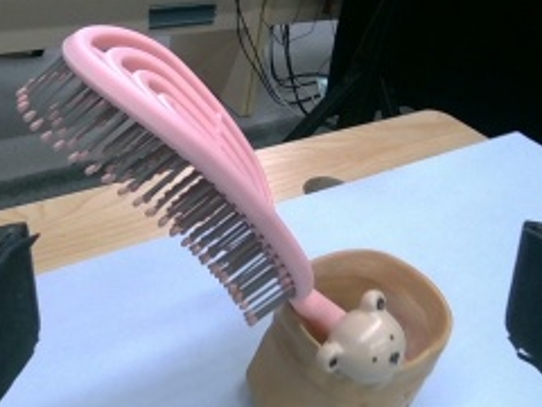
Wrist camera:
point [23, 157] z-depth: 1.36 m
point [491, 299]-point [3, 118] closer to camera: Point [491, 299]
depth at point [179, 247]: 0.34 m
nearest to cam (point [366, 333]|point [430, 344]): Point [366, 333]
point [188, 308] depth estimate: 0.30 m
